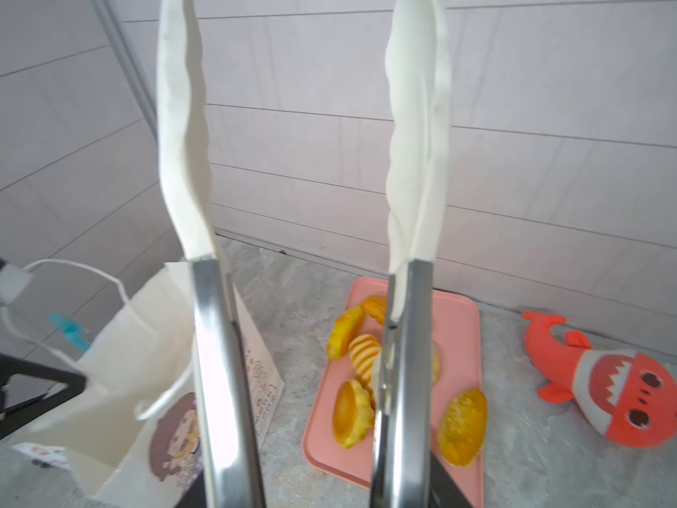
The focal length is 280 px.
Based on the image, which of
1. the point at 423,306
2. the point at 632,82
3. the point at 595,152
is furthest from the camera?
the point at 595,152

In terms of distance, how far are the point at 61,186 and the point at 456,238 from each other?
79.1cm

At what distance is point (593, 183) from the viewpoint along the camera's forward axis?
44.5 cm

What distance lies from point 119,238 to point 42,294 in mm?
180

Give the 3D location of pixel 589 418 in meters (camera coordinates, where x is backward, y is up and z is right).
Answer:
(-0.439, -0.232, 0.377)

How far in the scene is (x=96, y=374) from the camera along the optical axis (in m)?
0.28

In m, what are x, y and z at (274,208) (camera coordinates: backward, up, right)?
(-0.730, 0.105, -0.167)

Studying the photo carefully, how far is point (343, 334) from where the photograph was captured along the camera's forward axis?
52.4 centimetres

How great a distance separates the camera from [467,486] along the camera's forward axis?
0.41 m

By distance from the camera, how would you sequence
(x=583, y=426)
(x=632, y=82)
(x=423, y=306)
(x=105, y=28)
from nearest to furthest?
1. (x=423, y=306)
2. (x=632, y=82)
3. (x=583, y=426)
4. (x=105, y=28)

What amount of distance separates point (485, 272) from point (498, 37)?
14.93 inches

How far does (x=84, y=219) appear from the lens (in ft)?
1.93

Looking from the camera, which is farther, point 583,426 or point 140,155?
point 140,155

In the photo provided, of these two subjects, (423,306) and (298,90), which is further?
(298,90)

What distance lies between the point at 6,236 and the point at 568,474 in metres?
0.99

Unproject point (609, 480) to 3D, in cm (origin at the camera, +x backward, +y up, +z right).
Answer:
(-41.3, -30.4, 38.7)

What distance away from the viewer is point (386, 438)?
0.07m

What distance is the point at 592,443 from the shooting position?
1.463 feet

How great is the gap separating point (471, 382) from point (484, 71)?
1.491ft

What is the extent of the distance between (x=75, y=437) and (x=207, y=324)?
1.184 feet

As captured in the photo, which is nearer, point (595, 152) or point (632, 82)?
point (632, 82)

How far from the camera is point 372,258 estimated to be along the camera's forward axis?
0.71 metres

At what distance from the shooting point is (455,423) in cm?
42.2
